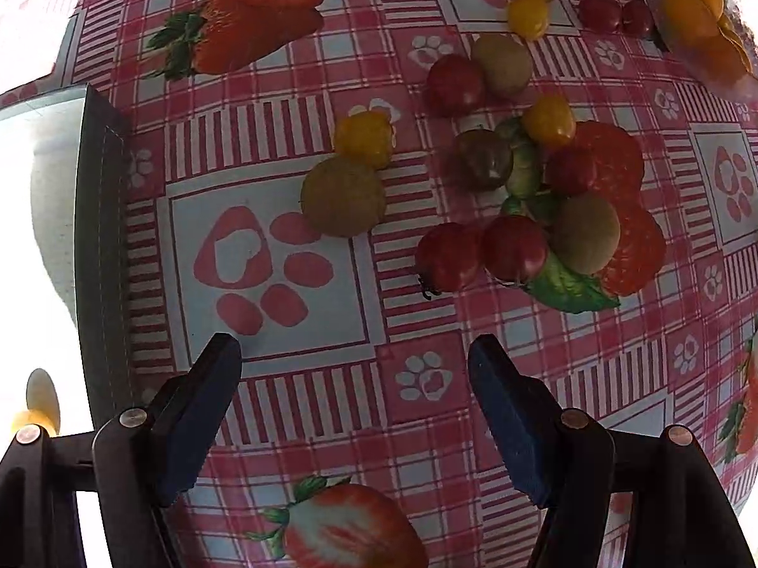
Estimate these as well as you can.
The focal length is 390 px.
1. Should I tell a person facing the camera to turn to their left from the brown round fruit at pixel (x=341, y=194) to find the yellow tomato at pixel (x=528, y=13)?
yes
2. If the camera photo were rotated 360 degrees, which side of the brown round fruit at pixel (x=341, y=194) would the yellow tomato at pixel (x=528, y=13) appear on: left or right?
right
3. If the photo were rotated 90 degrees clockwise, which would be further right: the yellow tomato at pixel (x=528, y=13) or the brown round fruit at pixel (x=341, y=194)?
the yellow tomato
